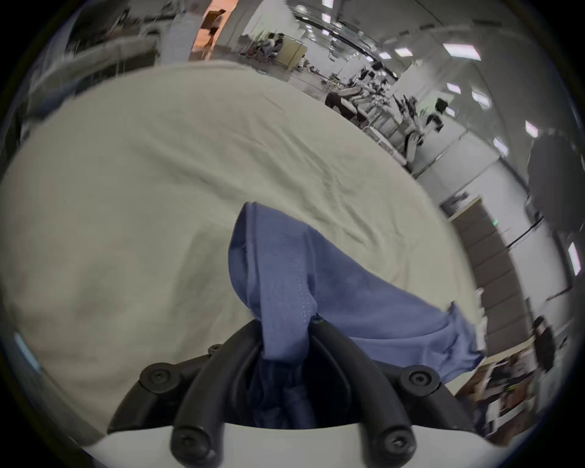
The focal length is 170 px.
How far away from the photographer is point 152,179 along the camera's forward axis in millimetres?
129

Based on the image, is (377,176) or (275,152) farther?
(377,176)

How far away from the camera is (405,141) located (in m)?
2.066

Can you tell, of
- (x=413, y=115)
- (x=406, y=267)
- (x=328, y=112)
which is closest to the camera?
(x=406, y=267)

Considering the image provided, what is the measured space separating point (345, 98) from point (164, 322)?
4.246m

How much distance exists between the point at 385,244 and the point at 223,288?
25.5cm

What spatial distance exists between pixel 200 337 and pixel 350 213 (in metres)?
0.245

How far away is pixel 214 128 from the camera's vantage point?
20.9 centimetres

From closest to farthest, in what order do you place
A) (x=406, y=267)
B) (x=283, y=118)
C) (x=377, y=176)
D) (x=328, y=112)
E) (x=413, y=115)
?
(x=406, y=267) → (x=283, y=118) → (x=377, y=176) → (x=328, y=112) → (x=413, y=115)

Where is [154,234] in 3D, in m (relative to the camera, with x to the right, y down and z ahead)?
(-0.112, 0.000, 0.112)

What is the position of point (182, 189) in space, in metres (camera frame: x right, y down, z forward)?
(-0.106, -0.044, 0.143)

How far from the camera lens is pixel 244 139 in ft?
0.745

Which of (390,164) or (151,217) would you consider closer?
(151,217)

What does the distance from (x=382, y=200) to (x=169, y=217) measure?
40.0 cm

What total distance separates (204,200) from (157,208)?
0.151 ft

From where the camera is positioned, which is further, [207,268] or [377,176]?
[377,176]

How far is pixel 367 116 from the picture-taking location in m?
3.761

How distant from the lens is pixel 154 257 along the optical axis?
10.5cm

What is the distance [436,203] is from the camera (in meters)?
2.256

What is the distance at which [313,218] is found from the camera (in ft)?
0.681

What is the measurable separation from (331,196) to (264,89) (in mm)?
487

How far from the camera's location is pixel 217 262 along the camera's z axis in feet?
0.427

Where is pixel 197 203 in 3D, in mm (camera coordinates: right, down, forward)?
(-89, -29, 145)
